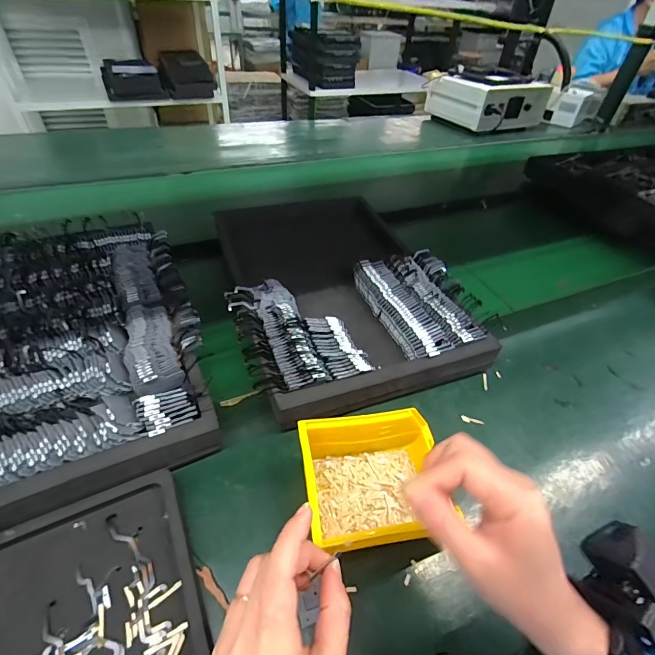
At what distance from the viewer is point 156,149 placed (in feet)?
5.491

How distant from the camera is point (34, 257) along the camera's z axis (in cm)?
52.2

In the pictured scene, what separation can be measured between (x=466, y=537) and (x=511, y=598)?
1.44 inches

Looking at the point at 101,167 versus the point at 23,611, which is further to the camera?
the point at 101,167

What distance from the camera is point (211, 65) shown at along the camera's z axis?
2.219 m

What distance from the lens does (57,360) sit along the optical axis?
1.347 feet

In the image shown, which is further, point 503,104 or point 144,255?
point 503,104

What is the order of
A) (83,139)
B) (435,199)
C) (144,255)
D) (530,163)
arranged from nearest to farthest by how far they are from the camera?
(144,255) → (530,163) → (435,199) → (83,139)

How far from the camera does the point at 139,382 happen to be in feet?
1.273

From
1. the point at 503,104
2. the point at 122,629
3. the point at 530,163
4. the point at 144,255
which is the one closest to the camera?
the point at 122,629

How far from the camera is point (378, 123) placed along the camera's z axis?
2.034 metres

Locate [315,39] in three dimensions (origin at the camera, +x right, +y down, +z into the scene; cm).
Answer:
(-6.1, -148.0, 187.8)

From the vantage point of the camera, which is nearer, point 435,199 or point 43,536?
point 43,536

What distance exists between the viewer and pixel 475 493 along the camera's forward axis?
20.6 centimetres

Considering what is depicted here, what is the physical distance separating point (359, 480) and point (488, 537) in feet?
0.614

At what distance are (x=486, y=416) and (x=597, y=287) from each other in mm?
341

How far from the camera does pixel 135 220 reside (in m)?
0.615

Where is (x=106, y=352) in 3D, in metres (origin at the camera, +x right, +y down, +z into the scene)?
(-0.256, 0.029, 0.426)

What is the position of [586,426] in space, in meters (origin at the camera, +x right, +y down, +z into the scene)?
(0.311, 0.118, 0.439)

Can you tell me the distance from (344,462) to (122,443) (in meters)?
0.218

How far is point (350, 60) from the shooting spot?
2.017 m

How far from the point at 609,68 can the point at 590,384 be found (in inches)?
62.93

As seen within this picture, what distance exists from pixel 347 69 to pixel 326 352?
220.1 centimetres
